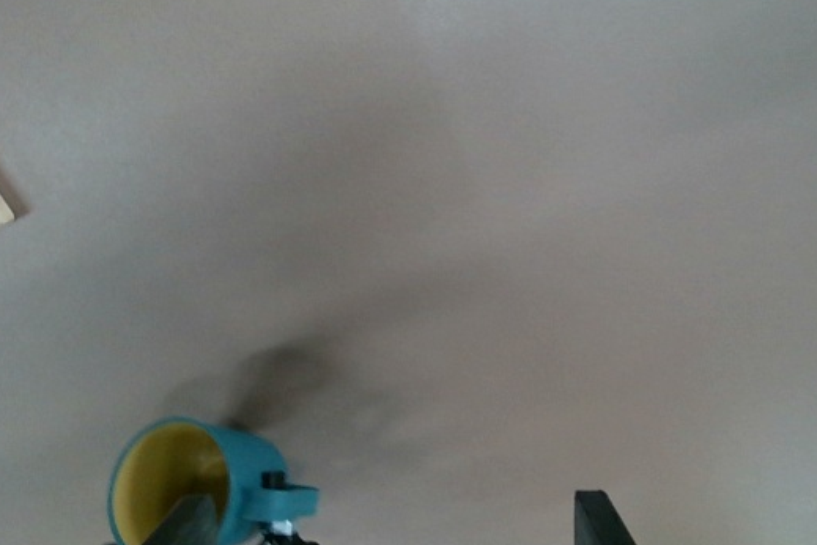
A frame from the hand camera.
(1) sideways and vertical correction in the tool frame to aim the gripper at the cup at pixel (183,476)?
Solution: 14.7 centimeters to the left; 8.8 centimeters down
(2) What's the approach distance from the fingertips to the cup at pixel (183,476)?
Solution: 21.1 centimeters
